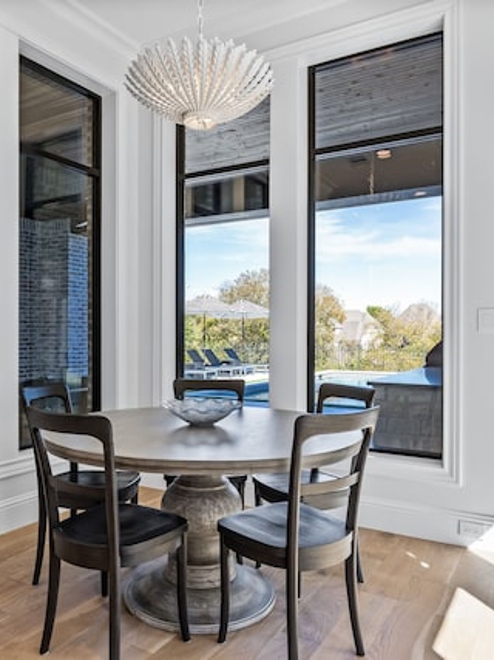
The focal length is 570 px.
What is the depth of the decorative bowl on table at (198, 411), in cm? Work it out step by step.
Edges: (165, 405), (240, 405)
True size ≈ 32.4 cm
Size in the image = 240 - 165 = 75 px
Distance = focal length · true size / size in the image = 570 · 32.4 / 75 = 246.2 cm
